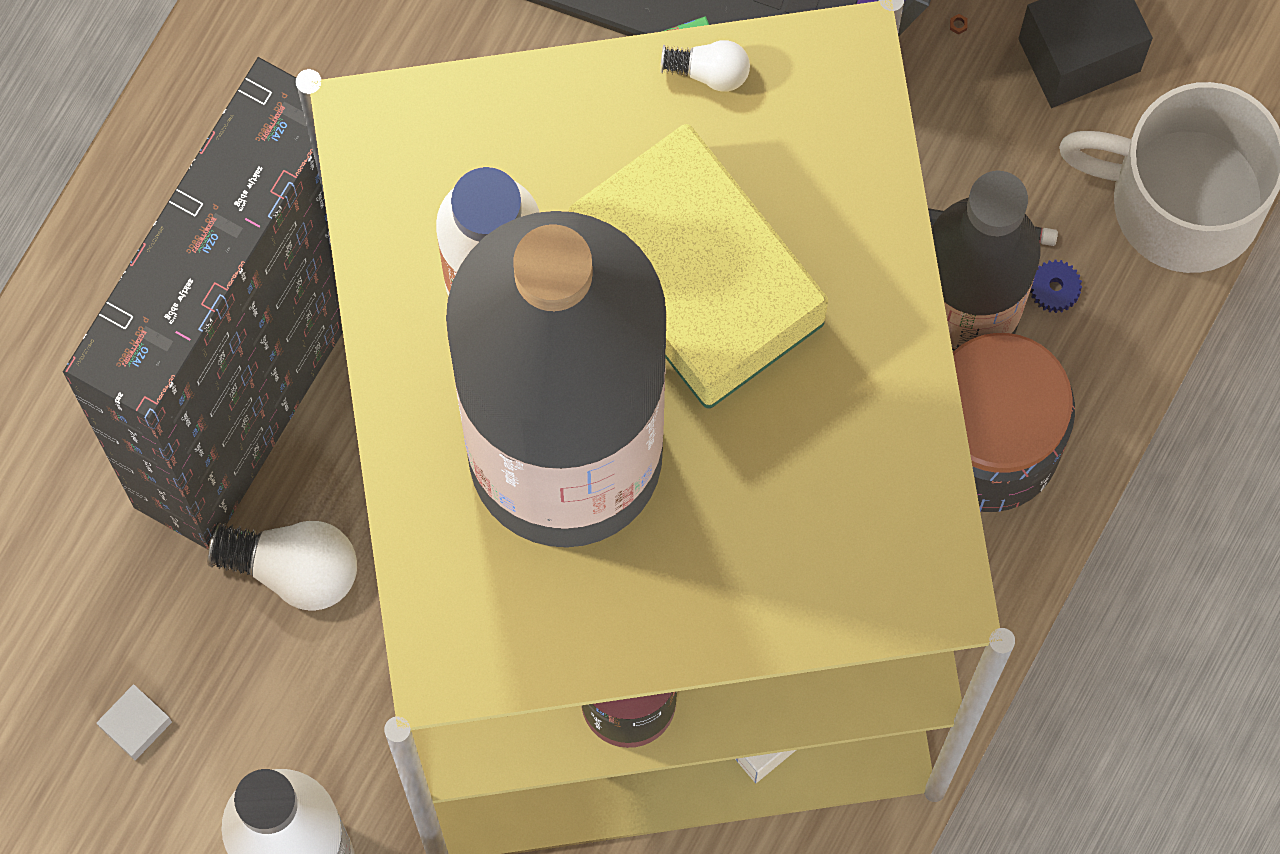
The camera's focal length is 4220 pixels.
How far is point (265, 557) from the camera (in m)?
2.30
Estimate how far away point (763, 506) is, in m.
1.90
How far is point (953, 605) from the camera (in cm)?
189.2
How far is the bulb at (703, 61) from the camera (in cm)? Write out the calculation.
Actual size ≈ 4.0 cm
Opposite edges: (662, 53), (748, 70)
Size in pixels = √((748 - 662)² + (70 - 53)²) = 88 px
Depth = focal length · actual size / size in pixels = 4220 · 4.0 / 88 = 191.8 cm
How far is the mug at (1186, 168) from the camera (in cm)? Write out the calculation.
Actual size ≈ 10.6 cm
Opposite edges: (1119, 222), (1264, 108)
Size in pixels = √((1264 - 1119)² + (222 - 108)²) = 184 px
Depth = focal length · actual size / size in pixels = 4220 · 10.6 / 184 = 243.1 cm
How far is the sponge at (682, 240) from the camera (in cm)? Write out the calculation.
Actual size ≈ 11.1 cm
Opposite edges: (627, 165), (772, 363)
Size in pixels = √((772 - 627)² + (363 - 165)²) = 245 px
Depth = focal length · actual size / size in pixels = 4220 · 11.1 / 245 = 191.2 cm
